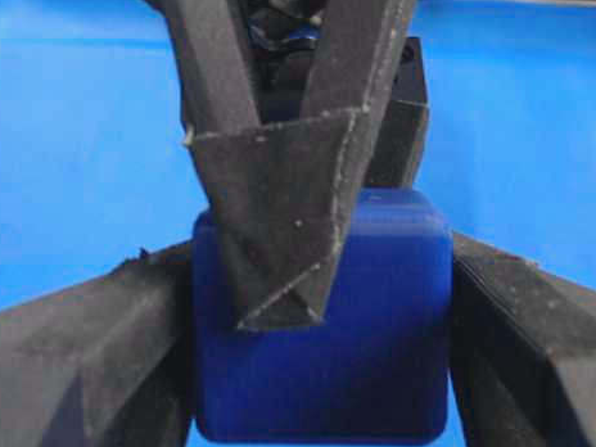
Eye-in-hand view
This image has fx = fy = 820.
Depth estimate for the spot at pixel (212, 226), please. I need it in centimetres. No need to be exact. 13 cm
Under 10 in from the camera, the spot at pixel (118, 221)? no
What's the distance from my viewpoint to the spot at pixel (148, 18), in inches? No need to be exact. 25 in
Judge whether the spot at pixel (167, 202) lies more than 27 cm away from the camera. yes
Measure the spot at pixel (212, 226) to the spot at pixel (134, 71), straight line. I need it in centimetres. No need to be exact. 49 cm
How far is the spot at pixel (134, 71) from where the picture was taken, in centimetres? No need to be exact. 59 cm
